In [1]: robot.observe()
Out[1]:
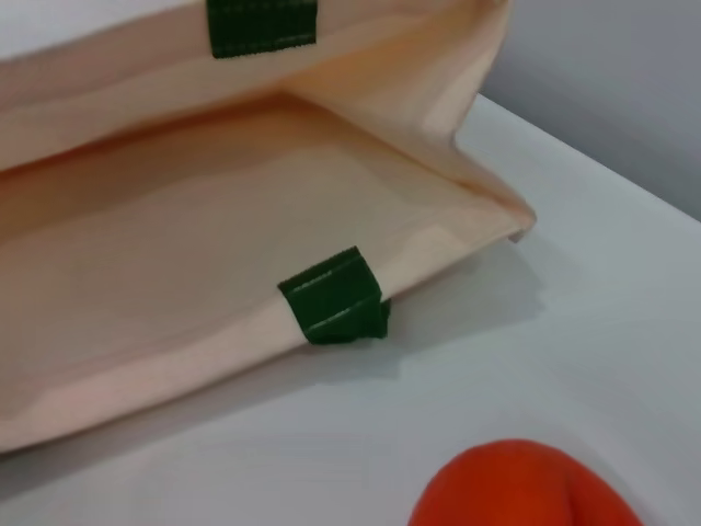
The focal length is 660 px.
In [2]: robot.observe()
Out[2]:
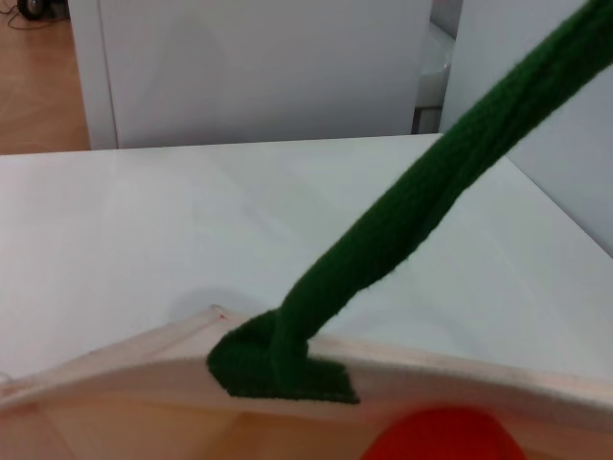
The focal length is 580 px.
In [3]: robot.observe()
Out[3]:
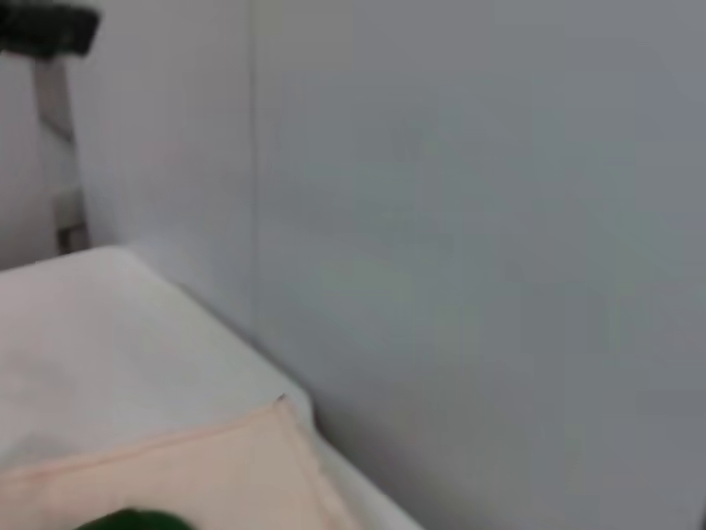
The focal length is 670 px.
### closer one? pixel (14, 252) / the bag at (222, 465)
The bag at (222, 465)

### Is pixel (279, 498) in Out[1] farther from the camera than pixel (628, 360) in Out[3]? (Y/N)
N

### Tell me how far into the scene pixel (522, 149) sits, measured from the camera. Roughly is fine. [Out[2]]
24 inches

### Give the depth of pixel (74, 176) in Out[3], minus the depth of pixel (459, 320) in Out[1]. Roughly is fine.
21 inches

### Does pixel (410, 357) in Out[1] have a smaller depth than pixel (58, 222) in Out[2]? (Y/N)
Y

